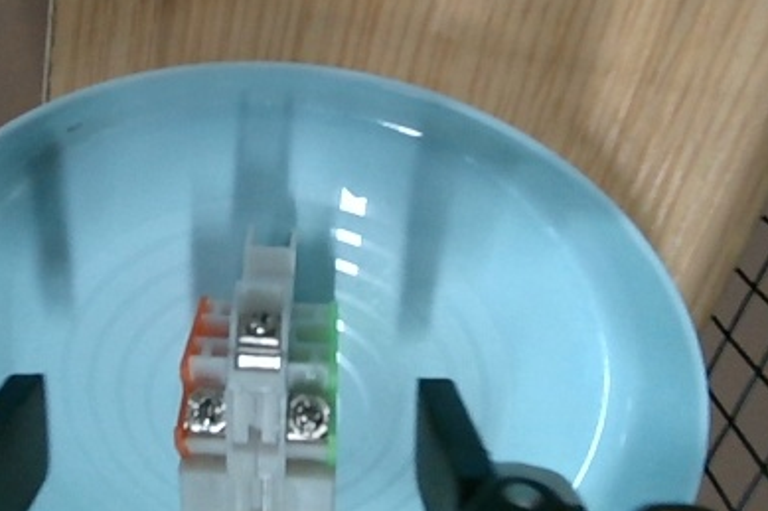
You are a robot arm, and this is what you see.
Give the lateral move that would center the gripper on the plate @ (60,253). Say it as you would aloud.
Four centimetres to the left
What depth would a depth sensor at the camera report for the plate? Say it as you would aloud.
Seventeen centimetres
